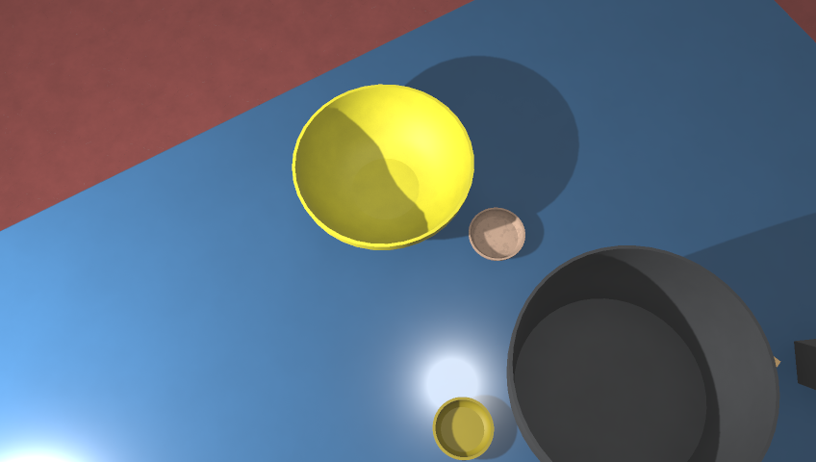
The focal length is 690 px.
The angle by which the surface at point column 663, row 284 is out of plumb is 9 deg.
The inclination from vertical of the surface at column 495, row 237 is 90 deg.
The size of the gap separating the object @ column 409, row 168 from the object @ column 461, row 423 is 14.5 cm.
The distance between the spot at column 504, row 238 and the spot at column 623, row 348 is 15.5 cm.
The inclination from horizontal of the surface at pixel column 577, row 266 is 86 deg.
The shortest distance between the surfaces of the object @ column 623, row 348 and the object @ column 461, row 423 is 2.0 cm.
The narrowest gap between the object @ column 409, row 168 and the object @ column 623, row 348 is 10.5 cm.
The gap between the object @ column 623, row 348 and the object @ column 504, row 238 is 5.9 cm.
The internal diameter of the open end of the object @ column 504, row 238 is 5.3 cm.
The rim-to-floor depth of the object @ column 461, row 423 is 1.0 cm.
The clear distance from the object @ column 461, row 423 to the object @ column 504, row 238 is 13.7 cm.
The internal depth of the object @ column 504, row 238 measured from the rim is 0.9 cm.
